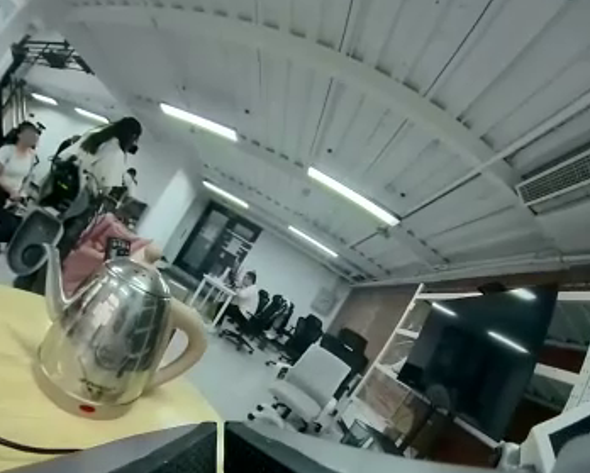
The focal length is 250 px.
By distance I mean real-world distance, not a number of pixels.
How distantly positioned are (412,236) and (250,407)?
128.04 inches

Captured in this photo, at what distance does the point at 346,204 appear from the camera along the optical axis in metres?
4.181

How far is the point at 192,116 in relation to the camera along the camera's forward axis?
3131mm

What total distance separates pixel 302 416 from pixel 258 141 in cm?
362.7

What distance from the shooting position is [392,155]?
279.7 centimetres

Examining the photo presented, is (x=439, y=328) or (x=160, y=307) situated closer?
(x=160, y=307)

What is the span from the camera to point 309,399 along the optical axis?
1968mm

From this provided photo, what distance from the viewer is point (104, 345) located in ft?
0.685

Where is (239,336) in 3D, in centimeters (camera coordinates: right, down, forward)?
(-87.0, 165.8, 397.3)

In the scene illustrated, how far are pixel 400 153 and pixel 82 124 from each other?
6177mm

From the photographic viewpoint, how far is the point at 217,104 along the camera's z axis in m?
3.430

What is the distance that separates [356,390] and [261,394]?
1044 mm

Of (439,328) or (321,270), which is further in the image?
(321,270)

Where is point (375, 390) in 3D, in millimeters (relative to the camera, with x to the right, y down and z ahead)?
(1152, 1921, 3020)

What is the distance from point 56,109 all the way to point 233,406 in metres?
7.274

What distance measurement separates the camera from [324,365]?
2217 mm

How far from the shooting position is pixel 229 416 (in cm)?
164.3

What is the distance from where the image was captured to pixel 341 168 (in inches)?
139.05

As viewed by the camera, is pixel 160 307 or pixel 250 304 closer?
pixel 160 307

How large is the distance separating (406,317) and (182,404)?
283.1 cm

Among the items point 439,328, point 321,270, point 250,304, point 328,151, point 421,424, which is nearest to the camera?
point 421,424

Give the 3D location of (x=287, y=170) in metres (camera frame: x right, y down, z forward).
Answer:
(-0.096, -1.003, 4.005)

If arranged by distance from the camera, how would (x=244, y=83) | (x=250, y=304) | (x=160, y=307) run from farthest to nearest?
(x=250, y=304), (x=244, y=83), (x=160, y=307)
